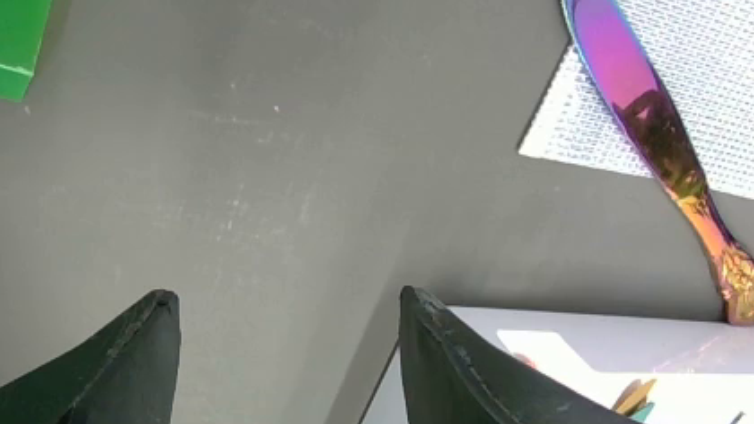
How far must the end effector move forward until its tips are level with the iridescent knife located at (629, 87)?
approx. 9.6 cm

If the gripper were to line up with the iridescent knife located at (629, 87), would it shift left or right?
right

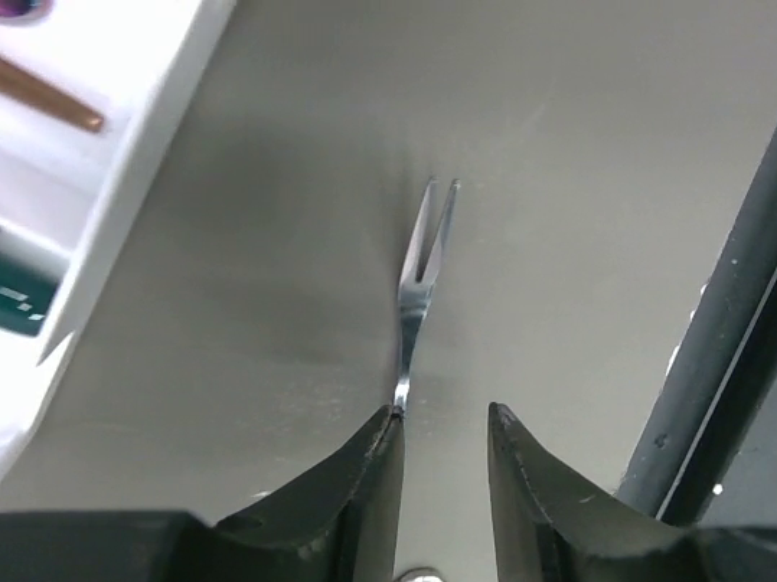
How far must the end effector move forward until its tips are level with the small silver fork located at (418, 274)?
approx. 3.2 cm

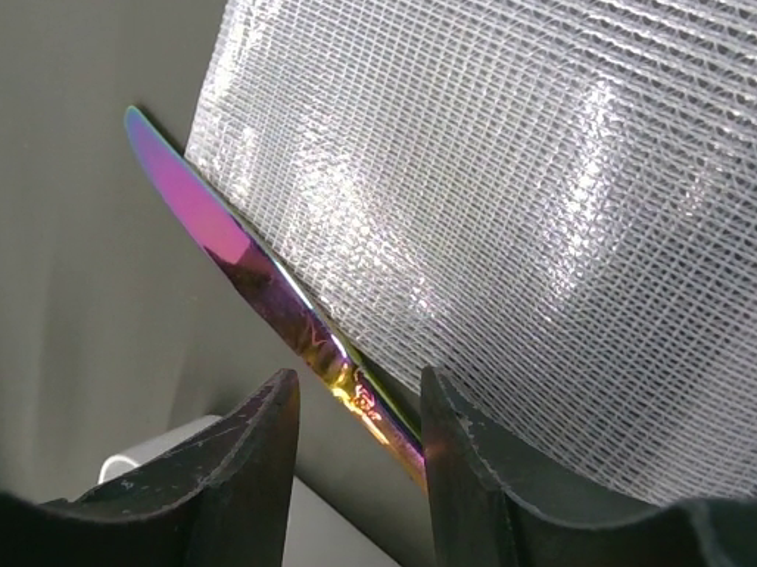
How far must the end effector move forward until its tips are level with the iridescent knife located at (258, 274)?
approx. 3.8 cm

